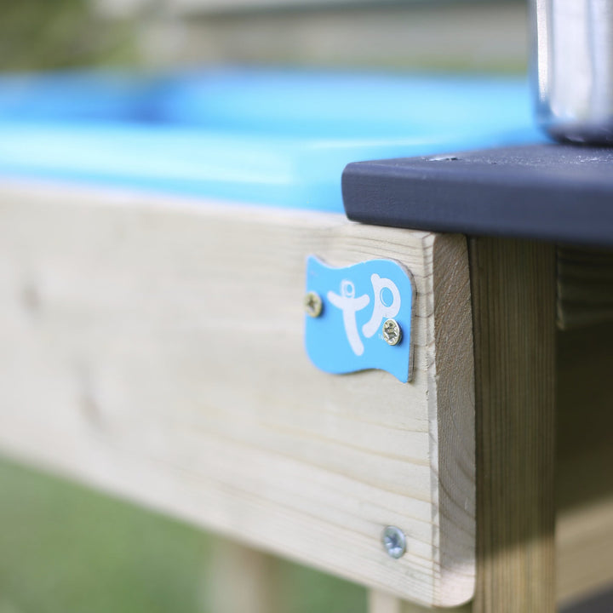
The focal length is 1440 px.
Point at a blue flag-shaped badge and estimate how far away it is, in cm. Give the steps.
Position in the image: (359, 317)
Endpoints: (312, 255), (403, 381)
Size in pixels = sqrt((403 - 312)^2 + (381 - 255)^2) = 155 px
Actual size ≈ 4.4 cm
Depth = focal length * actual size / size in pixels = 1440 * 4.4 / 155 = 40.9 cm
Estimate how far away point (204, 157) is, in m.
0.496
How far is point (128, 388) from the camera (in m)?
0.526
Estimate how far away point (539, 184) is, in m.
0.344
